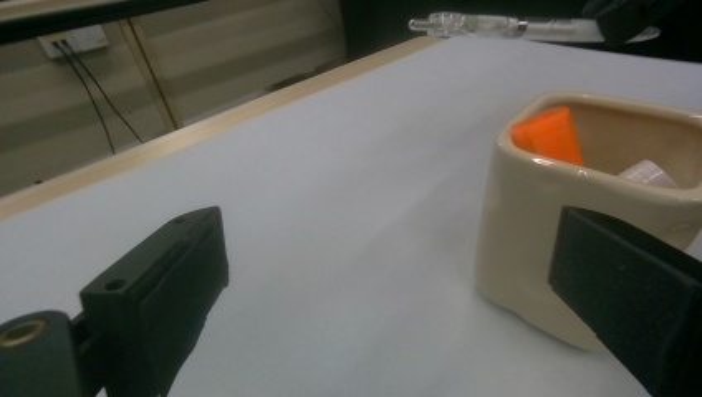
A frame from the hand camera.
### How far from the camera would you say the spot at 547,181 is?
0.147 m

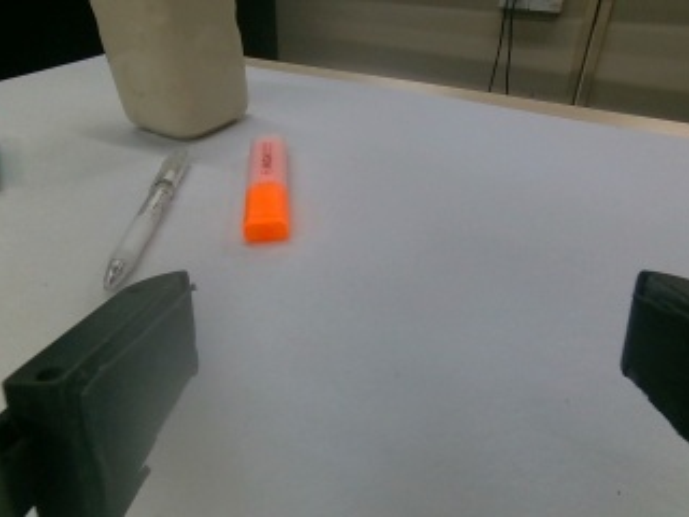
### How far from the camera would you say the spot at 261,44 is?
1.363 m

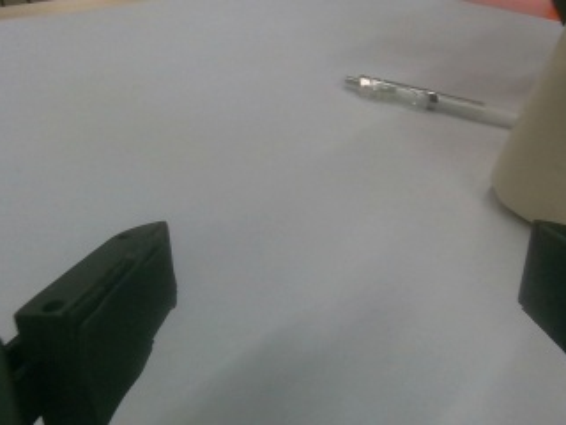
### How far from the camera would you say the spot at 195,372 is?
0.131 m

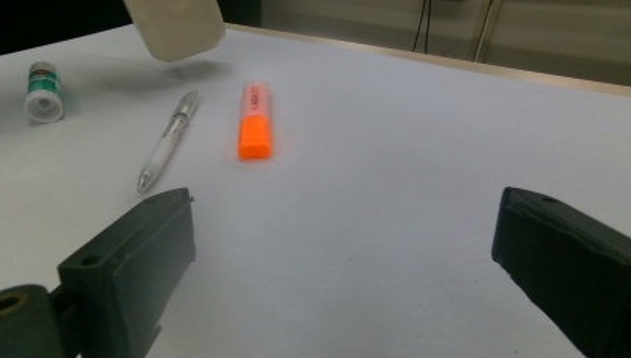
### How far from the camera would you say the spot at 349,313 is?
0.146 m

